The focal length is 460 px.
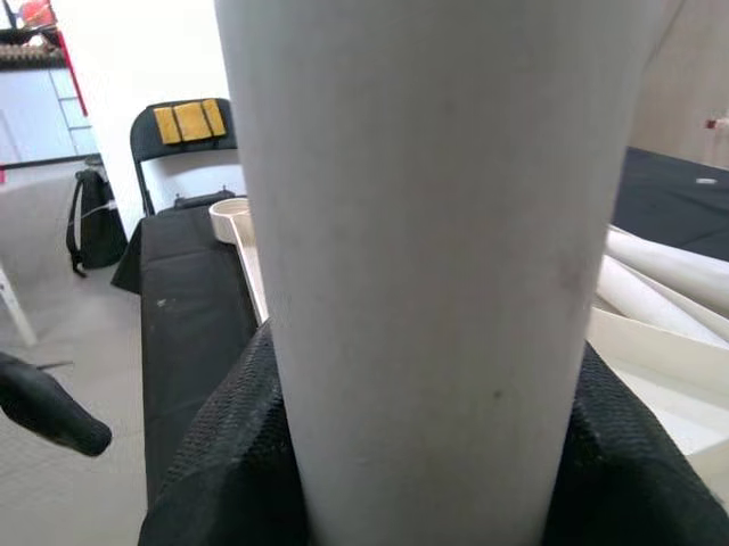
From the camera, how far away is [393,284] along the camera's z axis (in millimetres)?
52

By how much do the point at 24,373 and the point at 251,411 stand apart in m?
0.193

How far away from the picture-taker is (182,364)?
1.093 ft

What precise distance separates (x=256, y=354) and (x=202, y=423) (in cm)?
1.3

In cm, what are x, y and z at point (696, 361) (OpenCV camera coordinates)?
(20.5, 5.8, 28.5)

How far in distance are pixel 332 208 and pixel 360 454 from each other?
2.9 cm

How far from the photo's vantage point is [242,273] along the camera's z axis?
45.4 cm

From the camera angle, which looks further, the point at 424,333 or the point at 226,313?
the point at 226,313

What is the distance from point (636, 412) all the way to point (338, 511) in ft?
0.137

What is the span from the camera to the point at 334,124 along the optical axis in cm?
4.6

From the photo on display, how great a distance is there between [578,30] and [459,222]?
0.81 inches

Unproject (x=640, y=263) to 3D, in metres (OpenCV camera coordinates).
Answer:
(0.230, -0.004, 0.386)

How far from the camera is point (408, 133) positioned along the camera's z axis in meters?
0.045

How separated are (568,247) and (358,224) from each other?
2.4 centimetres

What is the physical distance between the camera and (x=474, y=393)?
0.183 ft

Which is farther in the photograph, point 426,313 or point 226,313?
point 226,313

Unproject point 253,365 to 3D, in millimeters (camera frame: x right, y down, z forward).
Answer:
(-16, 14, 68)

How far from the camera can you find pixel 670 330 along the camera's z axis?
1.040 ft

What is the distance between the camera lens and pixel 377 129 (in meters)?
0.045

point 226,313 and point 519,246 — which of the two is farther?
point 226,313

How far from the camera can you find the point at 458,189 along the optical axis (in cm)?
4.7
